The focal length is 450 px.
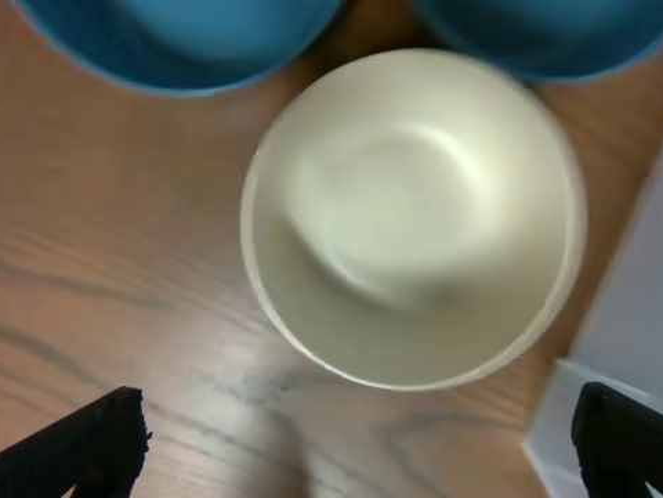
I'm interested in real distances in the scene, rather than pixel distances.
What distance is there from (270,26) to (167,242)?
0.145 metres

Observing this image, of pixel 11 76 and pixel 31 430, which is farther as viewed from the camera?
pixel 31 430

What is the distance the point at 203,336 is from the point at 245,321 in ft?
0.093

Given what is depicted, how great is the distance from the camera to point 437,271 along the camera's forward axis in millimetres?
288

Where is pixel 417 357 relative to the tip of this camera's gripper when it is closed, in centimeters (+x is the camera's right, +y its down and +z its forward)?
(4.6, 2.7, 15.5)

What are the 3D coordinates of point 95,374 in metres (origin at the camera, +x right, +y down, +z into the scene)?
(-0.151, 0.080, 0.292)

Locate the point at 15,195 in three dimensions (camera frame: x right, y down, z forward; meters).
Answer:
(-0.191, -0.032, 0.278)

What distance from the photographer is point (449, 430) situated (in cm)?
30.2

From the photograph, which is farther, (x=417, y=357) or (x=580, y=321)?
(x=580, y=321)

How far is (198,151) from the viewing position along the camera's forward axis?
277mm

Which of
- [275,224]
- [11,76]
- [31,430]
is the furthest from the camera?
[31,430]

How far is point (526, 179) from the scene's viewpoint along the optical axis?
24.4cm

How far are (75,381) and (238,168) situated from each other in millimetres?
173

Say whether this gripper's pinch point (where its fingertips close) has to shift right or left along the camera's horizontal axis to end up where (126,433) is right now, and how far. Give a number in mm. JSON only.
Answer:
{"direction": "left", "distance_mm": 44}

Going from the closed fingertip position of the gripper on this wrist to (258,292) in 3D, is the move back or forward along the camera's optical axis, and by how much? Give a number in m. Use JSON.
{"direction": "forward", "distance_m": 0.128}

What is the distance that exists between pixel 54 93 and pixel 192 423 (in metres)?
0.222

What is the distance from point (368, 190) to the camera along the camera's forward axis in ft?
0.922

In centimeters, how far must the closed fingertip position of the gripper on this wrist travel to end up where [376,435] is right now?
22.7

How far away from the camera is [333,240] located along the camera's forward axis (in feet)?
0.933

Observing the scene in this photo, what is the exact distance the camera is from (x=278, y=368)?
29.4 centimetres

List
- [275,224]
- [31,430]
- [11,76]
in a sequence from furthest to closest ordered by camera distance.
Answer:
[31,430] > [11,76] > [275,224]

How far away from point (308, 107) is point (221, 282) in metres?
0.125

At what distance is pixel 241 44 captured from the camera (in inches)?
10.60

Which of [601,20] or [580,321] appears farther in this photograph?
[580,321]

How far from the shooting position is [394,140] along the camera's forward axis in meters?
0.278

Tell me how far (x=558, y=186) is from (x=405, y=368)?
12.4 centimetres

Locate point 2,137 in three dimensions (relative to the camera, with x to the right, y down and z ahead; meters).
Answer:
(-0.197, -0.066, 0.274)
